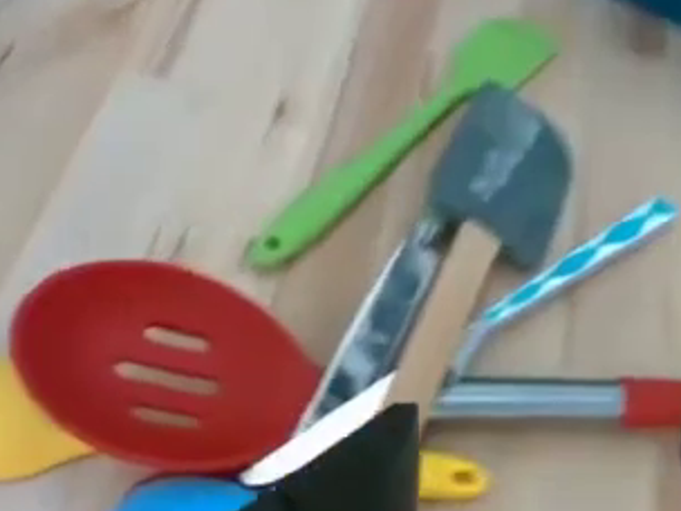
pixel of the red slotted spoon: 160,366
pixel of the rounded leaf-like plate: rounded leaf-like plate not visible
distance the grey spatula at pixel 496,173 to the point at 92,43: 193 mm
green spatula in view: yes
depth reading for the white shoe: not in the image
